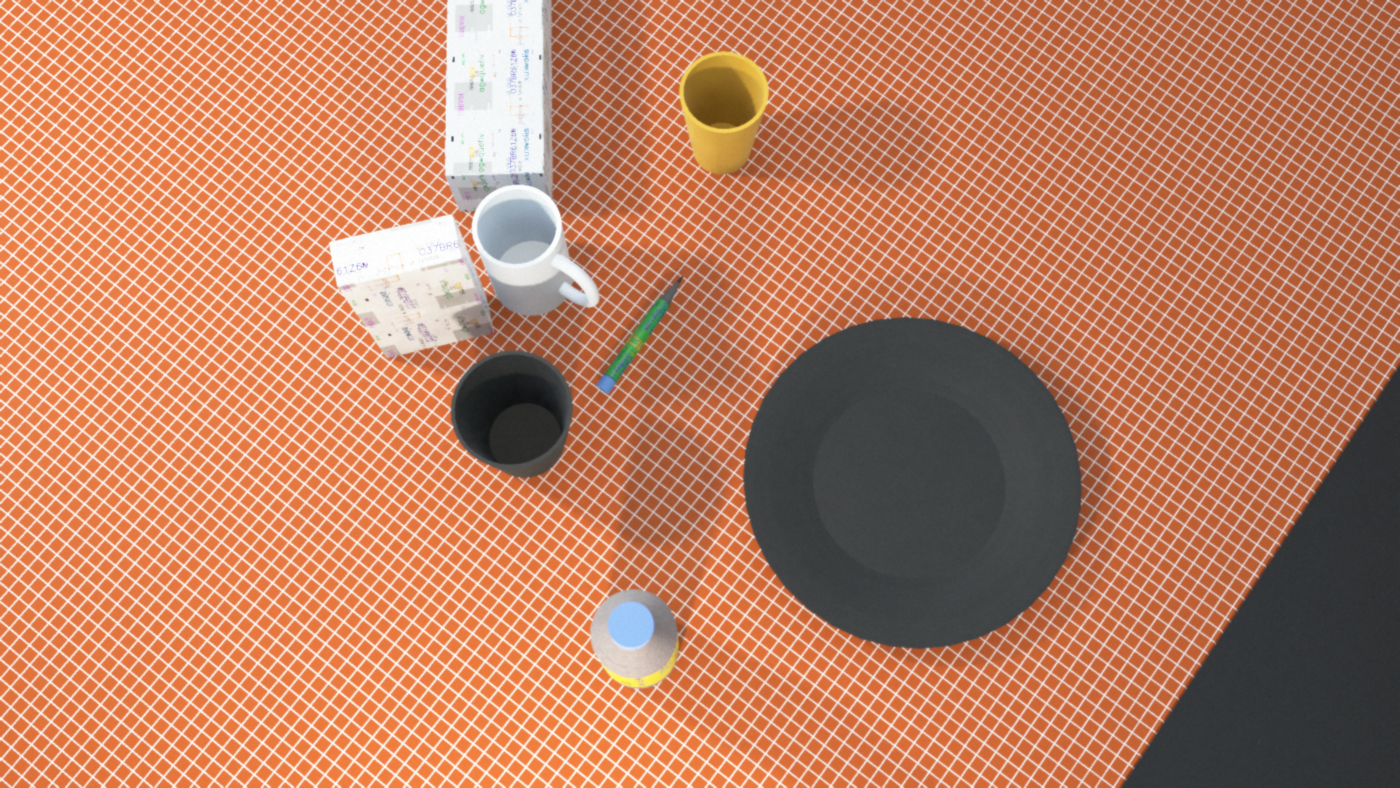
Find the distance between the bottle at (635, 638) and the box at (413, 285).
~0.298 m

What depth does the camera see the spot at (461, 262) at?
1.040 m.

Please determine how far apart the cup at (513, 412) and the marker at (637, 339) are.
Somewhere around 0.113 m.

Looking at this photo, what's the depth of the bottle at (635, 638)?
The camera is 0.978 m from the bottle at (635, 638).

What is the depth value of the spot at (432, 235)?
1.037 m from the camera.

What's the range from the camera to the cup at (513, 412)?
The camera is 1.176 m from the cup at (513, 412).

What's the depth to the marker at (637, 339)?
Looks like 1.184 m.

